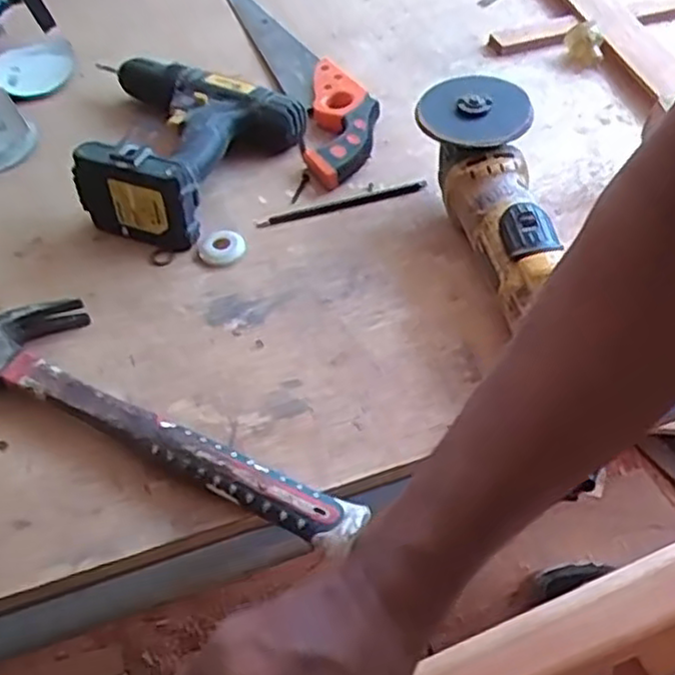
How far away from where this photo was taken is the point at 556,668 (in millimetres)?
440

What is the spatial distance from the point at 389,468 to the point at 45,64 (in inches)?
24.27

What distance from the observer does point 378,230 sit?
0.632 meters

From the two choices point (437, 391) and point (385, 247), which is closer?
point (437, 391)

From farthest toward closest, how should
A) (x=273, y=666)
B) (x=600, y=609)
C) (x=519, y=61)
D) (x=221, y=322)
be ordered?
(x=519, y=61), (x=221, y=322), (x=600, y=609), (x=273, y=666)

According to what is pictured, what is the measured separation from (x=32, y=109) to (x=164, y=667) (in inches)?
32.29

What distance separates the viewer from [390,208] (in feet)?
2.125

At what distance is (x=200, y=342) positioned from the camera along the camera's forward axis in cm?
55.8

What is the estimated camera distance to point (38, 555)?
451 millimetres

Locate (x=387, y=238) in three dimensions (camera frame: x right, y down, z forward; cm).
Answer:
(4.3, -8.6, 62.5)

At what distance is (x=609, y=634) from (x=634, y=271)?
26.2 centimetres

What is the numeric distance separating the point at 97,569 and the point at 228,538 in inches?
3.27

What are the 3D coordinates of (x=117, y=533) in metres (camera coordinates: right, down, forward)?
(-0.141, 0.126, 0.459)

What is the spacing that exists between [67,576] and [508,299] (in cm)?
34.7

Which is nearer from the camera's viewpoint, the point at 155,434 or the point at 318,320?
the point at 155,434

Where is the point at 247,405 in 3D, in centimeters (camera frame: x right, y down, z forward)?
(-6.5, 4.9, 51.7)

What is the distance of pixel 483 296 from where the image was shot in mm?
573

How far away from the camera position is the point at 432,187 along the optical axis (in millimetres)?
656

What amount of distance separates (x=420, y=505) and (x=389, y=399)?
0.188 m

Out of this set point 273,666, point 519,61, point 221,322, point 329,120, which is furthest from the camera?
point 519,61

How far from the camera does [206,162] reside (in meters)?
0.670

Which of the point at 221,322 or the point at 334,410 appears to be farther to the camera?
the point at 221,322

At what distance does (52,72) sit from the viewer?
77.9cm
